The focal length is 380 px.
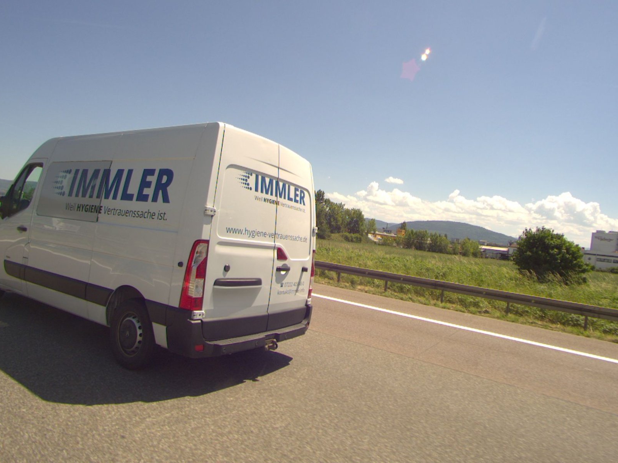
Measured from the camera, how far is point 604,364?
677cm

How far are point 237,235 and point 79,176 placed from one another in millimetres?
2543

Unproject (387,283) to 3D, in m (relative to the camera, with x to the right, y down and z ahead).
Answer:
(2.83, 1.78, 13.56)

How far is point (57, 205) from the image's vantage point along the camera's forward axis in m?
4.96

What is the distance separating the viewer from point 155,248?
12.0 feet

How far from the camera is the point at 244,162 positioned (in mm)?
3275

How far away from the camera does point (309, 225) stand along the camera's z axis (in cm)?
320

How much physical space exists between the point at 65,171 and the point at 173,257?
8.44 ft

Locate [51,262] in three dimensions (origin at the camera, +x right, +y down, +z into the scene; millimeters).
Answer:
(-3095, 364, 4688)

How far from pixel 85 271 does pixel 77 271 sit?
16 centimetres

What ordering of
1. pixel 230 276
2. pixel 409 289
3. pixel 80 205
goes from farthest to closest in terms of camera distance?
pixel 409 289 → pixel 80 205 → pixel 230 276

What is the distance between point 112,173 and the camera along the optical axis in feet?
14.1

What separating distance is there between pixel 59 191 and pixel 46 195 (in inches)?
10.5

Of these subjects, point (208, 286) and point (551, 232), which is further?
point (551, 232)

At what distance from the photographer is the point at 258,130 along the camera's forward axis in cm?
329

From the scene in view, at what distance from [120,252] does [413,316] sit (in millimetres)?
7676

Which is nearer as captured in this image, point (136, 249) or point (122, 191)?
point (136, 249)

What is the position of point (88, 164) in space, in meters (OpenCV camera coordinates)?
(-2.60, -0.76, 4.60)

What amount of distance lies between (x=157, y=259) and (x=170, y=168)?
86 centimetres

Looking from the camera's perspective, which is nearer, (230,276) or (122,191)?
(230,276)

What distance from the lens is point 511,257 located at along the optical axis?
16.5 metres

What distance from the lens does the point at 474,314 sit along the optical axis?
439 inches

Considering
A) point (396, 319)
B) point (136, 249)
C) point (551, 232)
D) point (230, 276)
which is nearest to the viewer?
point (230, 276)
